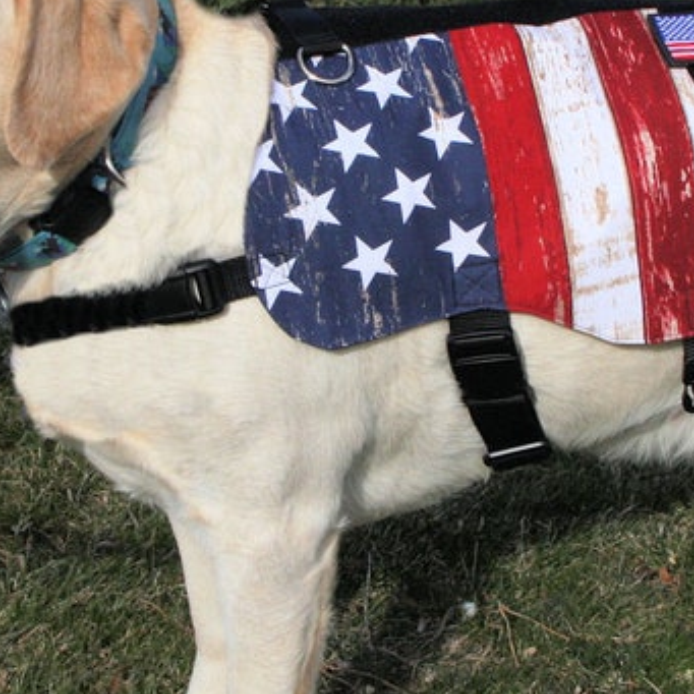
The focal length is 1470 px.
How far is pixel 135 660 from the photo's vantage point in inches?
140

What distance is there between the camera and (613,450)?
3081 mm

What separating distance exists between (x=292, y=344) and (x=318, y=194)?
0.86 feet

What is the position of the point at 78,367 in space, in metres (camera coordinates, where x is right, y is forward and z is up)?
(-0.46, 2.54, -0.03)

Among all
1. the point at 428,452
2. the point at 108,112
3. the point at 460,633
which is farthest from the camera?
the point at 460,633

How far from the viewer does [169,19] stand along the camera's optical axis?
2537mm

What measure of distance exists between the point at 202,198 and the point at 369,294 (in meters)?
0.33

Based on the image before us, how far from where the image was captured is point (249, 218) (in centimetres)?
249

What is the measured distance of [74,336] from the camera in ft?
8.31

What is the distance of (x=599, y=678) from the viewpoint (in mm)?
3480

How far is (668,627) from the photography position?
3.60 metres

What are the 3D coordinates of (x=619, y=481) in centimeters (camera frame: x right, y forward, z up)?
(77, 412, -38)

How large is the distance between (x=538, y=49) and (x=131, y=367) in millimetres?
938

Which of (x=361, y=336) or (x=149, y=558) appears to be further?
(x=149, y=558)

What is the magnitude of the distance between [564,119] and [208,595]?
4.15 feet

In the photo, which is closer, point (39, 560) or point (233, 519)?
point (233, 519)

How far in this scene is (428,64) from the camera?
264cm

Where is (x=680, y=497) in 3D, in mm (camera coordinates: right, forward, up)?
(926, 4056, -419)

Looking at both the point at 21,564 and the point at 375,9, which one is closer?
the point at 375,9

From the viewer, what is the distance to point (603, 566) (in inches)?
150

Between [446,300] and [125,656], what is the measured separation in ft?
4.73

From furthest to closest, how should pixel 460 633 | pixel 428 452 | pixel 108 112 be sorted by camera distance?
pixel 460 633, pixel 428 452, pixel 108 112

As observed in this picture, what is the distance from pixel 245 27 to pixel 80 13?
0.43 m
